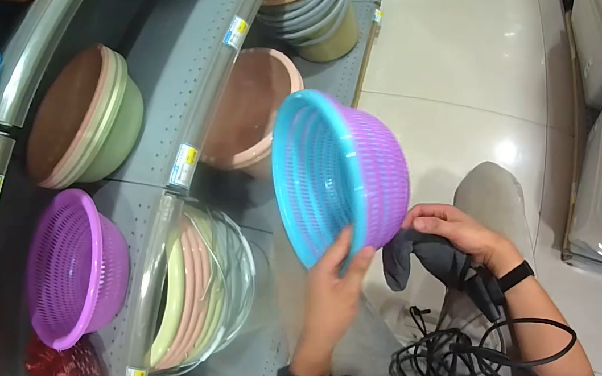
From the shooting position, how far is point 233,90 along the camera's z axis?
1091 millimetres

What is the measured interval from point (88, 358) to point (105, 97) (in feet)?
1.437

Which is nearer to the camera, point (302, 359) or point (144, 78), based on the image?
point (302, 359)

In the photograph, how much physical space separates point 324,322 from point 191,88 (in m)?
0.467

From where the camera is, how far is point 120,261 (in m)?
0.510

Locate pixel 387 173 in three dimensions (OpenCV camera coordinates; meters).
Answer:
(0.104, -0.019, 0.413)

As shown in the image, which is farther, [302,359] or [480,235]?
[480,235]

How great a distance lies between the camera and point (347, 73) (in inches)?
47.46

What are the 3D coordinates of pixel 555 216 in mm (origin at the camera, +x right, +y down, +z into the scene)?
(842, 53, 940)

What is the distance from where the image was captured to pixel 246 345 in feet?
3.578

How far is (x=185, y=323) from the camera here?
1.822 ft

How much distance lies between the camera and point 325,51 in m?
1.163

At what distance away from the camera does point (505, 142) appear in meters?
1.068

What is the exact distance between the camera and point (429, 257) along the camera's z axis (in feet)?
1.566

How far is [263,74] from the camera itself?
1.062m

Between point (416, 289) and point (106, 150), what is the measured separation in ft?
3.176

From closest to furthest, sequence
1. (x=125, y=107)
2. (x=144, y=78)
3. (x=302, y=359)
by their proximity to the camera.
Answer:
(x=302, y=359), (x=125, y=107), (x=144, y=78)

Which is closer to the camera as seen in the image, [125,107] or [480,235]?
[480,235]

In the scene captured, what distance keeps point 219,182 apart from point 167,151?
0.684 m

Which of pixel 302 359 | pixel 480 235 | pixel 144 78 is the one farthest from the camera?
pixel 144 78

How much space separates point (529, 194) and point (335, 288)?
970 millimetres

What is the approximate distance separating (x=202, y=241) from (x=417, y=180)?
2.557ft

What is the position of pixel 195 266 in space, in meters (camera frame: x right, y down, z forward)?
(-0.188, 0.135, 0.588)
